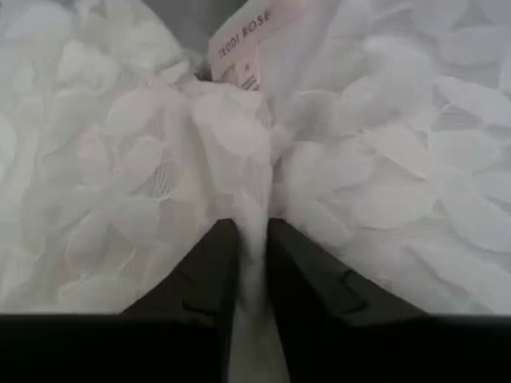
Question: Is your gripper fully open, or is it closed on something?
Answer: Closed on something

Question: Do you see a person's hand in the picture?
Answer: No

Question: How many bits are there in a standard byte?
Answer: Eight bits

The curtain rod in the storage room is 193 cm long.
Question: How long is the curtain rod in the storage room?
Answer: 193 cm

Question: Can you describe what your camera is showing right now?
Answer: I see white fabric with a floral lace pattern and a pale pink label near the top, with the dark fingers of my gripper pinching a fold of it.

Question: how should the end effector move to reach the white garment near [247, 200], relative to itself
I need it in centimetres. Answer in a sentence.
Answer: It's 0.1 cm to the left, 0.9 cm up and 0.4 cm forward.

